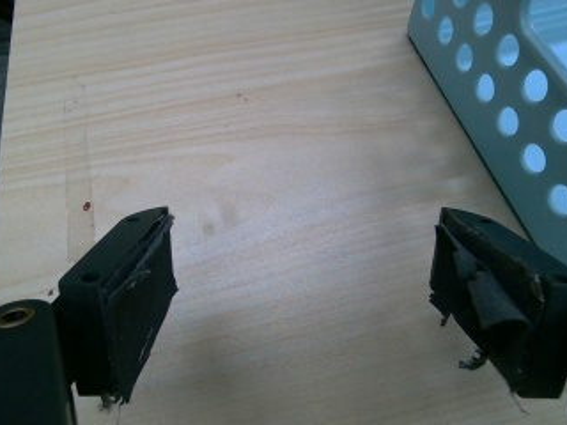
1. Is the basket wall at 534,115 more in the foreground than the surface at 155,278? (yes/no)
No.
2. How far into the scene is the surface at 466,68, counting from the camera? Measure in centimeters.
15 centimeters.
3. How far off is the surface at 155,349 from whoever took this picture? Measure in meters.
0.12 meters.
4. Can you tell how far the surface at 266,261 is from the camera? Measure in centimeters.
14 centimeters.
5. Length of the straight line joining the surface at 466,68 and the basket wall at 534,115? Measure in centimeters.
4 centimeters.
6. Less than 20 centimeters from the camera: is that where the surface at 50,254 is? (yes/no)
Yes.
